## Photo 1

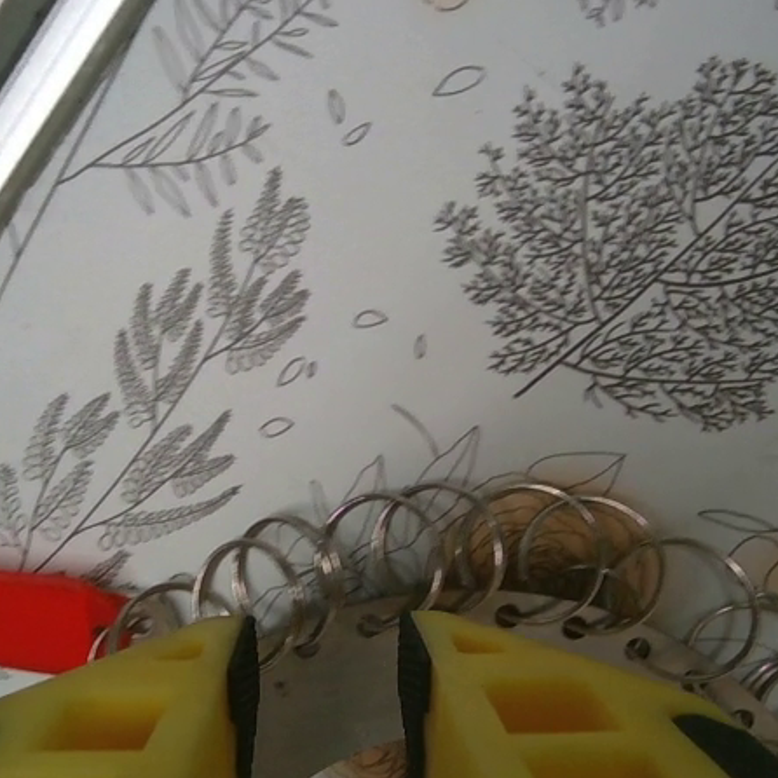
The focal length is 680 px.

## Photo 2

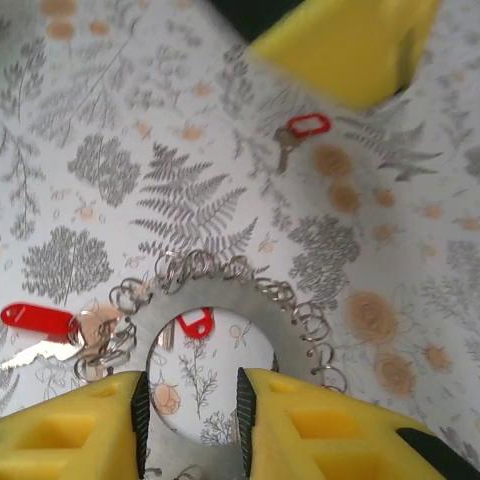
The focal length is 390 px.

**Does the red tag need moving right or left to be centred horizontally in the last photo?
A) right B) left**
A

